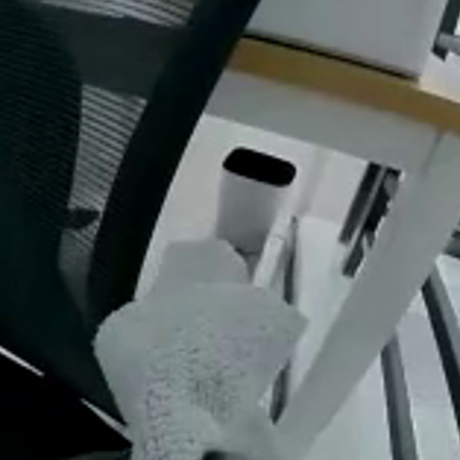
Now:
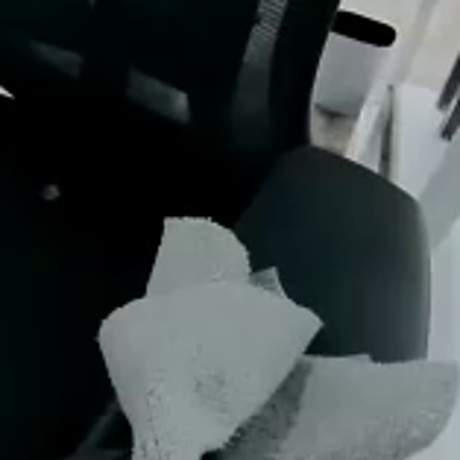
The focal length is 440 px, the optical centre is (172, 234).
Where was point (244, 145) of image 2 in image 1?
[77, 365]
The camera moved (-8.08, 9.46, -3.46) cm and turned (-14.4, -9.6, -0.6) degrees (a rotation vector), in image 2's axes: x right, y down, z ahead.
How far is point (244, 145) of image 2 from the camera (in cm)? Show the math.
In image 1: (77, 365)
Lens distortion: too large to triangulate
Depth ≈ 38.7 cm
